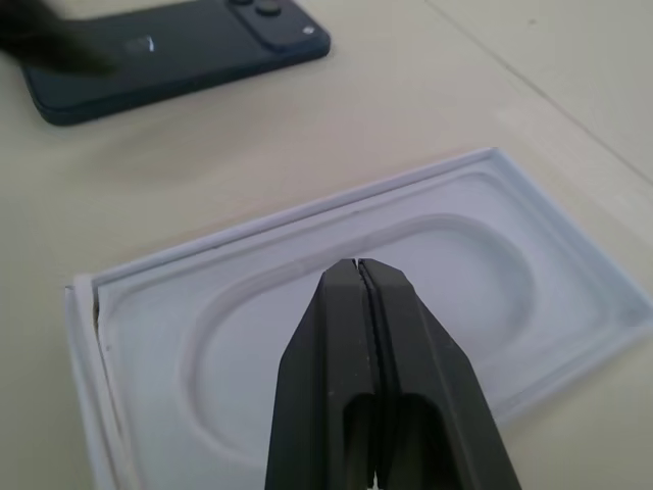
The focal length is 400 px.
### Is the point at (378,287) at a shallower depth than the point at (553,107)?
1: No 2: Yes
2

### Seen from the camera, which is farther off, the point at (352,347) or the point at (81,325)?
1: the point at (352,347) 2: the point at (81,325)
2

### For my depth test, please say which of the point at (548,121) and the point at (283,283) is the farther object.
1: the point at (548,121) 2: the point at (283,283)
1

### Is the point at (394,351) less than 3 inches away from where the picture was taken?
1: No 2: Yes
2

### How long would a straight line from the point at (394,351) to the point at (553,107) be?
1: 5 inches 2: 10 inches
2

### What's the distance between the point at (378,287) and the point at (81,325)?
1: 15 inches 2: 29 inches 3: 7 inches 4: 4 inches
4

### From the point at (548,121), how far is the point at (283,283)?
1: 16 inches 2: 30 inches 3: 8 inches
3

